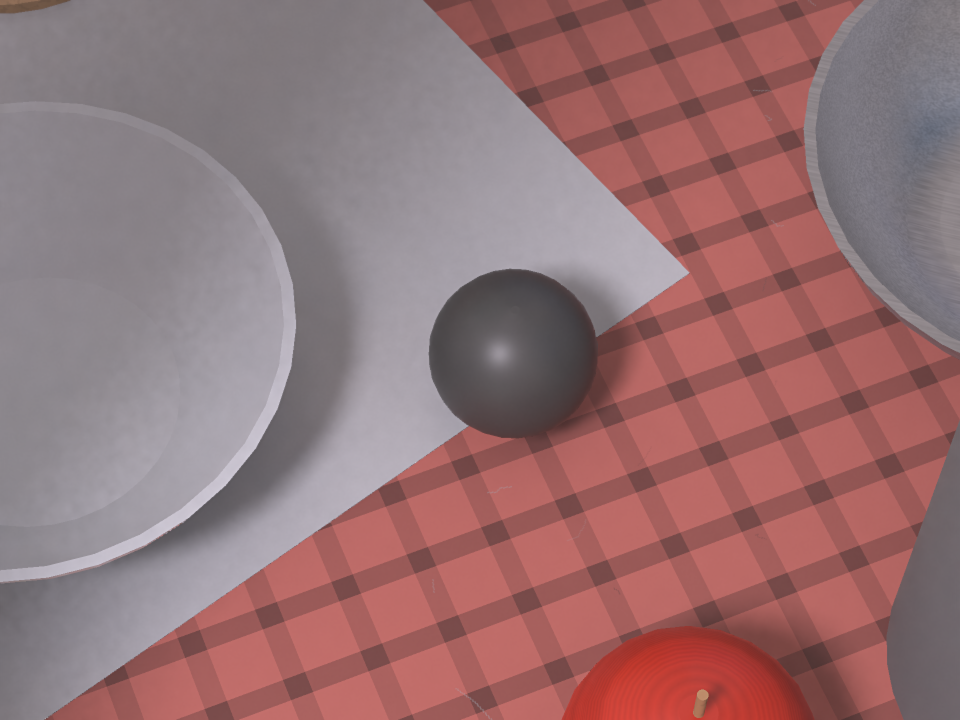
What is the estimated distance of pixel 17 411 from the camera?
651 mm

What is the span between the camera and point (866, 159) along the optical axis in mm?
678

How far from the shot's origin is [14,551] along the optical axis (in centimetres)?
62.1

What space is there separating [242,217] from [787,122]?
0.161 meters

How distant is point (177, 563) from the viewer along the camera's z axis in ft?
2.080

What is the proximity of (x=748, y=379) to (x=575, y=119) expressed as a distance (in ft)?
0.306

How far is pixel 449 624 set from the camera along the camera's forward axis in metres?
0.627

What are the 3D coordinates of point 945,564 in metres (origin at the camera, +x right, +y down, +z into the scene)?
(0.102, 0.045, 0.554)

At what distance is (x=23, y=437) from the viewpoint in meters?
0.647

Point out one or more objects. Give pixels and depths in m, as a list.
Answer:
- ball (513, 353): 0.619 m

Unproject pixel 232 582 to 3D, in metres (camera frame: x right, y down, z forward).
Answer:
(-0.062, 0.055, 0.632)

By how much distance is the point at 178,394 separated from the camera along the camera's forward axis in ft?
2.143

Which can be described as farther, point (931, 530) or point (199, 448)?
point (199, 448)

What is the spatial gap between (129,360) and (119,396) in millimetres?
11

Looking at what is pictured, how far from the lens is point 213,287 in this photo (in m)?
0.654

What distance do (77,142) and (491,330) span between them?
0.408 feet

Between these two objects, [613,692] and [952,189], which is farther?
[952,189]

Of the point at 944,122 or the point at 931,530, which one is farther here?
the point at 944,122
